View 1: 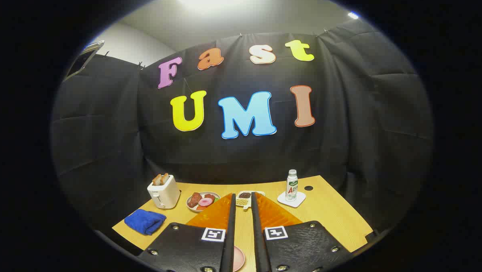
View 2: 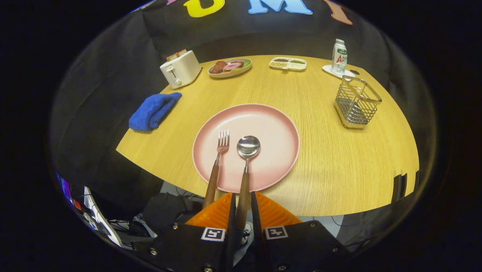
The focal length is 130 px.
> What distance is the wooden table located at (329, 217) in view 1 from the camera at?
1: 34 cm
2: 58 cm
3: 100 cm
1
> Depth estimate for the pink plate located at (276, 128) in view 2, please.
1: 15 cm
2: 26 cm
2
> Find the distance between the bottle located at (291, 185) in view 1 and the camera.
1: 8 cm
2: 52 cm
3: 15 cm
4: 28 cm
2
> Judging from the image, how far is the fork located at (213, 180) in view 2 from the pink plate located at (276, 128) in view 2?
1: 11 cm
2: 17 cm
2
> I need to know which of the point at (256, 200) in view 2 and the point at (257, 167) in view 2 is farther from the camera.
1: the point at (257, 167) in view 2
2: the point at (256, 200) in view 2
1
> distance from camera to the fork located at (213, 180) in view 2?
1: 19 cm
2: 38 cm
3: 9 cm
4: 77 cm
1
